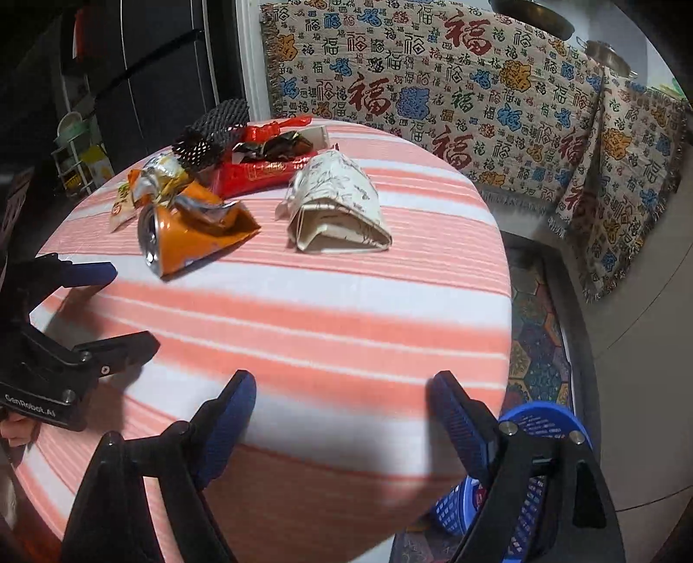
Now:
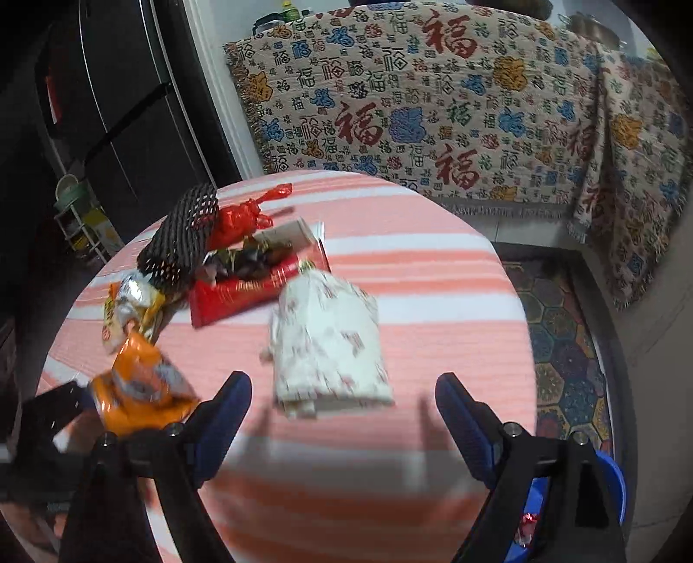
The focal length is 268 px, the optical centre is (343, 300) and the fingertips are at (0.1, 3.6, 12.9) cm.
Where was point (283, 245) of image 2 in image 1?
[307, 141]
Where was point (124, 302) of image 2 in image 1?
[148, 174]
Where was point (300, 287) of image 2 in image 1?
[324, 157]
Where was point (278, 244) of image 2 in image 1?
[304, 138]
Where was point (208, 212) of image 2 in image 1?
[241, 116]
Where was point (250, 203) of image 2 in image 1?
[273, 124]
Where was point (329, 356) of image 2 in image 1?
[346, 190]
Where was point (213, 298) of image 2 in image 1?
[238, 173]
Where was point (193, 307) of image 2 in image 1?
[216, 183]
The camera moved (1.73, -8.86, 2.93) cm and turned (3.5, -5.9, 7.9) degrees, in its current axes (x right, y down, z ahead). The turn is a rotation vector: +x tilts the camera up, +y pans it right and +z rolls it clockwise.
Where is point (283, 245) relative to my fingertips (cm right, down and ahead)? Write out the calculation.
Same point in image 1: (307, 141)
Lens distortion: too large to triangulate
Depth ≈ 20.2 cm
Right of the camera ≈ -4.7 cm
Down from the camera ≈ -4.3 cm
Offset = (right, down, depth) - fingertips = (-4.7, -4.3, 20.2) - (0.1, 3.6, 12.9) = (-4.8, -7.9, 7.3) cm
Would closing now pinch that exact spot? no
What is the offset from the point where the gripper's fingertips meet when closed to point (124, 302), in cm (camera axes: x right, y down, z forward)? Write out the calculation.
Same point in image 1: (148, 174)
Lens distortion: too large to triangulate
Depth ≈ 18.8 cm
Right of the camera ≈ -20.6 cm
Down from the camera ≈ 0.2 cm
Offset = (right, down, depth) - fingertips = (-20.6, 0.2, 18.8) - (0.1, 3.6, 12.9) = (-20.7, -3.4, 5.9) cm
Would closing now pinch that exact spot? no
